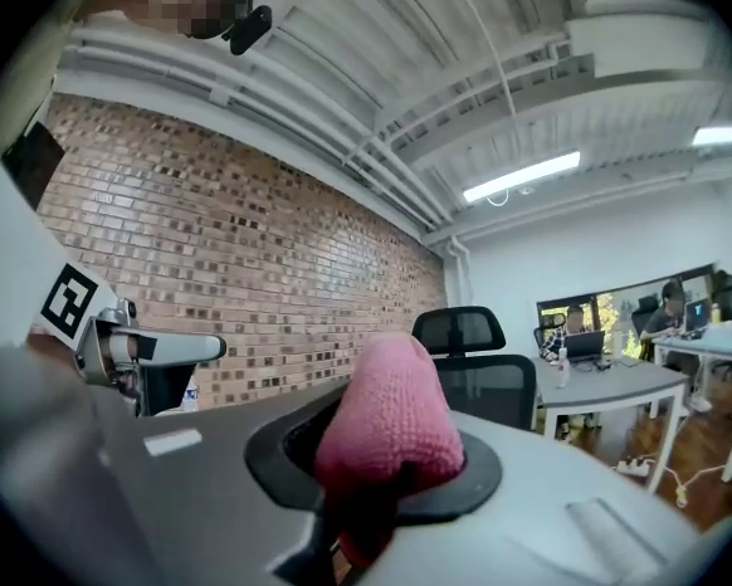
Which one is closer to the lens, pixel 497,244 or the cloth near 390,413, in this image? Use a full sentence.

Between pixel 497,244 and the cloth near 390,413, the one more in the foreground is the cloth near 390,413.

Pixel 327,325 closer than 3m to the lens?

Yes

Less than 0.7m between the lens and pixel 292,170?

No

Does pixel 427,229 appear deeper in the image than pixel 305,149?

Yes

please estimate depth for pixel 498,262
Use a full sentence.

Along the camera's viewing axis, pixel 498,262 is 2.36m out.

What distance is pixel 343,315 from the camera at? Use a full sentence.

The photo places pixel 343,315 at a depth of 1.40m.

